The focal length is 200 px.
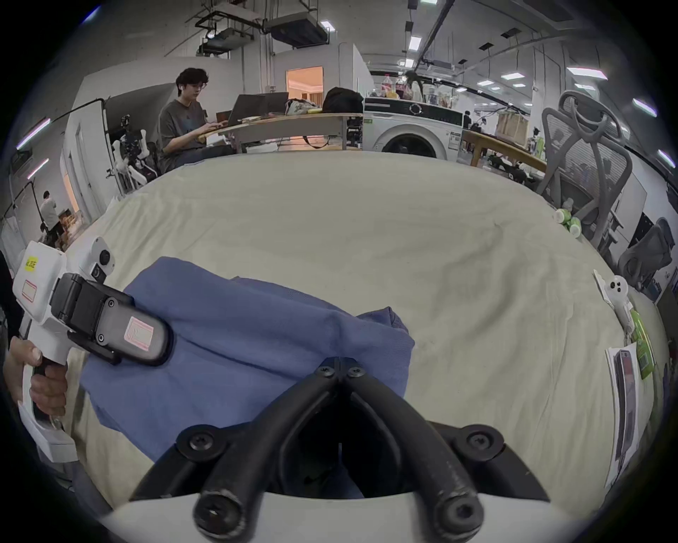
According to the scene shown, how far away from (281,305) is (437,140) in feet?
4.147

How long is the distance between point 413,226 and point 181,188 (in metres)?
0.640

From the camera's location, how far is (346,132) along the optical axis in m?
1.014

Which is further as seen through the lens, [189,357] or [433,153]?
[433,153]

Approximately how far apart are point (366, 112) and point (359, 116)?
0.150ft

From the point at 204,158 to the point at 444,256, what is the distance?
5.031 feet

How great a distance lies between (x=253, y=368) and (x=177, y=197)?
528 mm

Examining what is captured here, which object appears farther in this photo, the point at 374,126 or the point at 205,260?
the point at 374,126

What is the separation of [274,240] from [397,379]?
0.640 feet

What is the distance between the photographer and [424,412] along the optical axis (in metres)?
0.101

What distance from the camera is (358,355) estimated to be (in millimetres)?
111

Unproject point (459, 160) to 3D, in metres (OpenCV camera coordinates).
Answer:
(0.736, -0.676, 0.959)

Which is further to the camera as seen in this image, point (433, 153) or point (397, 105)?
point (433, 153)

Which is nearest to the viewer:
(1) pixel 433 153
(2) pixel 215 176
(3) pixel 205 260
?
(3) pixel 205 260

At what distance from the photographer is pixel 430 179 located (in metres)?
0.432

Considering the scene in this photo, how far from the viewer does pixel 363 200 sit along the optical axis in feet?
1.020

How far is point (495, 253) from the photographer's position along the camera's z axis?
0.700 ft

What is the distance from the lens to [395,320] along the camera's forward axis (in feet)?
0.475

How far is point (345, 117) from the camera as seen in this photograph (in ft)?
2.680

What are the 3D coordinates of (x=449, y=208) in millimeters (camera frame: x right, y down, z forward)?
(191, -109, 303)

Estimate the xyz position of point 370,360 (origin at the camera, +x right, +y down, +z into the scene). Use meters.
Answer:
(0.019, 0.052, 0.111)

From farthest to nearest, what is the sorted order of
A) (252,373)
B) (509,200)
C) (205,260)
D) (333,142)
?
1. (333,142)
2. (509,200)
3. (205,260)
4. (252,373)

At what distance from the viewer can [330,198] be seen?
31.6 centimetres
